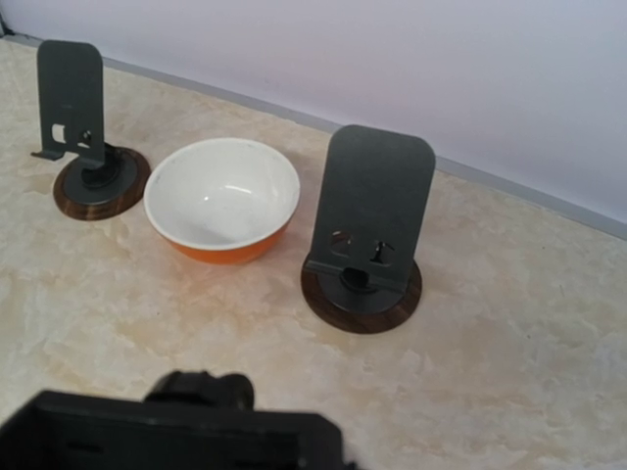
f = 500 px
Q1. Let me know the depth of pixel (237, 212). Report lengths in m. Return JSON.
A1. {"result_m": 0.411}

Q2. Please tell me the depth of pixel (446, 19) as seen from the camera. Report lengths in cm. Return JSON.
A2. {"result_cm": 40.6}

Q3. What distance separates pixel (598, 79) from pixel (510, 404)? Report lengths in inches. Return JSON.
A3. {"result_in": 10.9}

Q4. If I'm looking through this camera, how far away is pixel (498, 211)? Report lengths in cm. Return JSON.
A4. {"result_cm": 44.2}

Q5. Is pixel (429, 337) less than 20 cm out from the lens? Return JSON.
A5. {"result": false}

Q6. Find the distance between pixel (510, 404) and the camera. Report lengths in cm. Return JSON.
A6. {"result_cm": 32.4}

